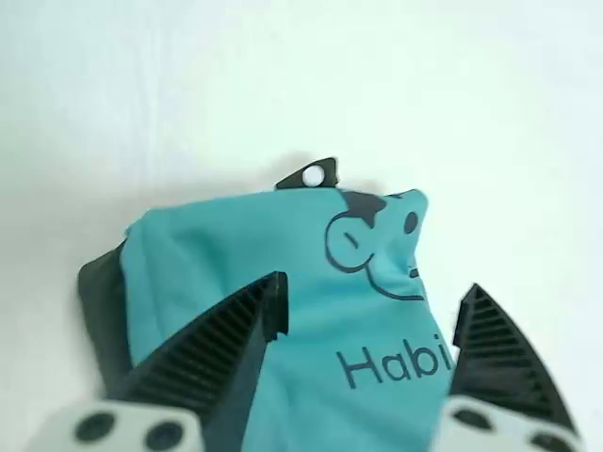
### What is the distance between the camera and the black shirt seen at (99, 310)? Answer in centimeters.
Around 19.8 centimeters

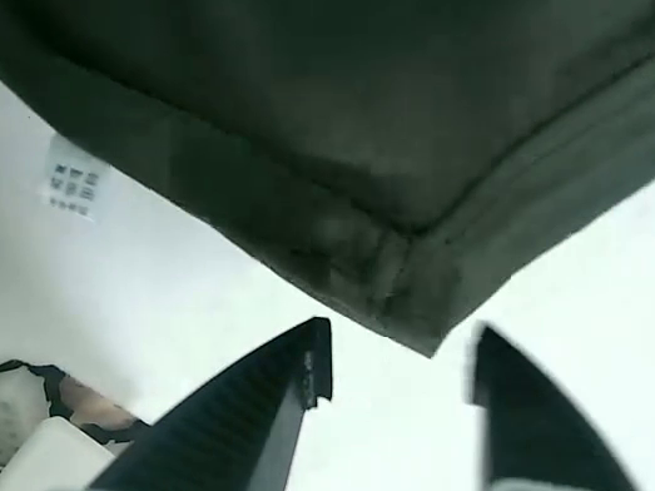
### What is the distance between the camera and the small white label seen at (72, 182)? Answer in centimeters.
Around 17.9 centimeters

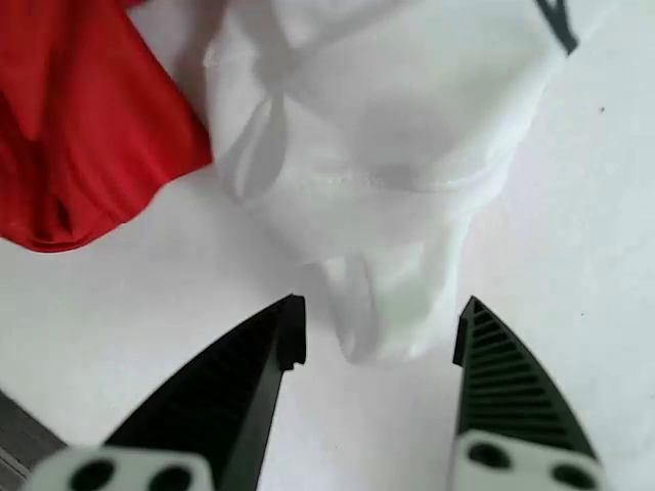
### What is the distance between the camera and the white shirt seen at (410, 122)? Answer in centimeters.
Around 11.4 centimeters

